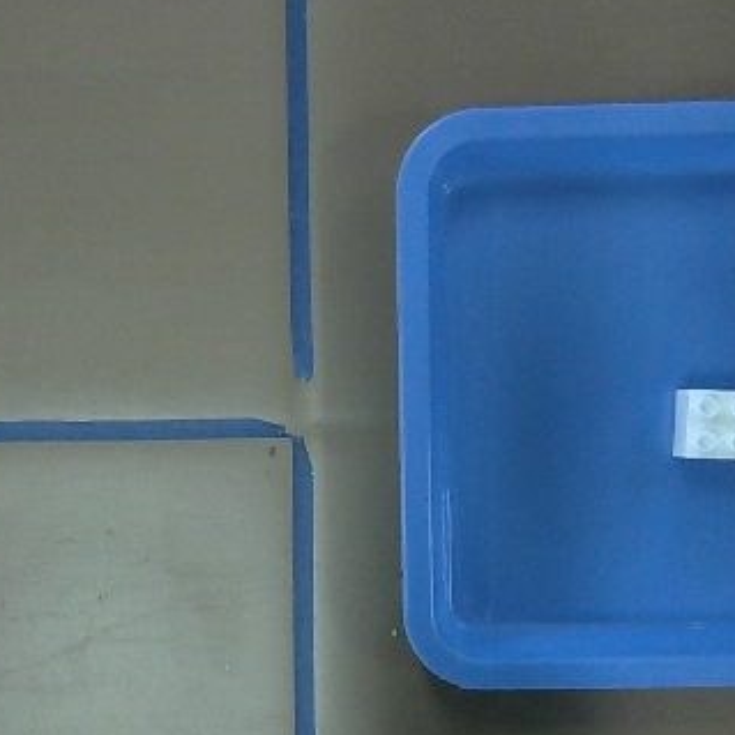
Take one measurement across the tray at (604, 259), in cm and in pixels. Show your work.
Real size ~ 24.4 cm
Edge pixels: (715, 103), (726, 684)
Size in the image = sqrt((726 - 715)**2 + (684 - 103)**2) = 581 px
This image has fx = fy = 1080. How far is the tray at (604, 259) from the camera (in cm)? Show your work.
Distance from the camera = focal length * real size / size in the image = 1080 * 24.4 / 581 = 45.4 cm
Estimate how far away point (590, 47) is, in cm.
47.9
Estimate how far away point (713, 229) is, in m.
0.49
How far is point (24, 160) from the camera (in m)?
0.49
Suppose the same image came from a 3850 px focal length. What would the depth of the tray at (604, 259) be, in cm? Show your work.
Distance from the camera = focal length * real size / size in the image = 3850 * 24.4 / 581 = 161.7 cm
